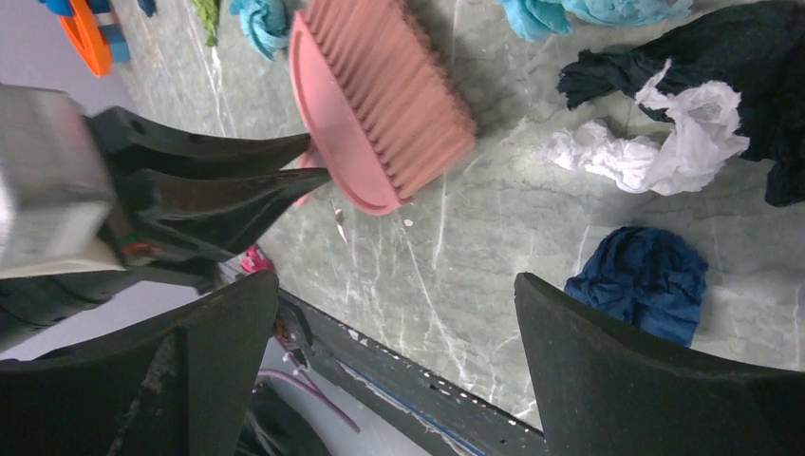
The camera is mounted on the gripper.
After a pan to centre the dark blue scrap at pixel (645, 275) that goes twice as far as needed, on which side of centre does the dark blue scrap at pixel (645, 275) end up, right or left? left
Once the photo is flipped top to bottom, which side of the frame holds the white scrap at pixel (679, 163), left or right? right
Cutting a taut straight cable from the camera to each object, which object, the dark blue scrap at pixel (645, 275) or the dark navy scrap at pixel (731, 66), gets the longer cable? the dark blue scrap
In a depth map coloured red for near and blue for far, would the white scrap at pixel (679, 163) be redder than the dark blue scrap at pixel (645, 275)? yes
